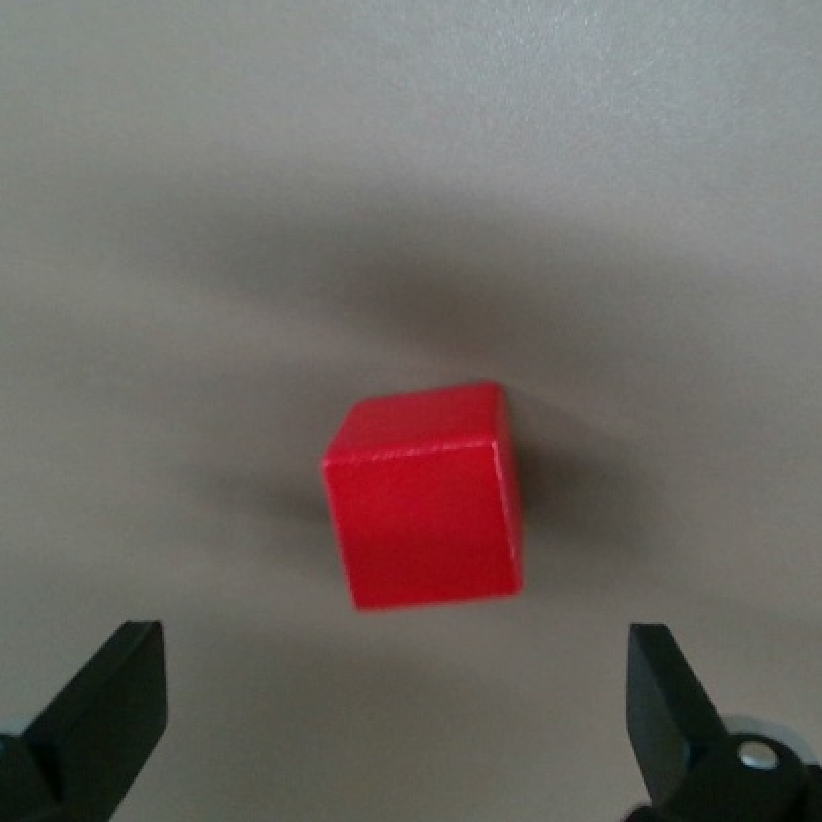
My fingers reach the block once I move zero inches to the right, one inch up and two inches forward.
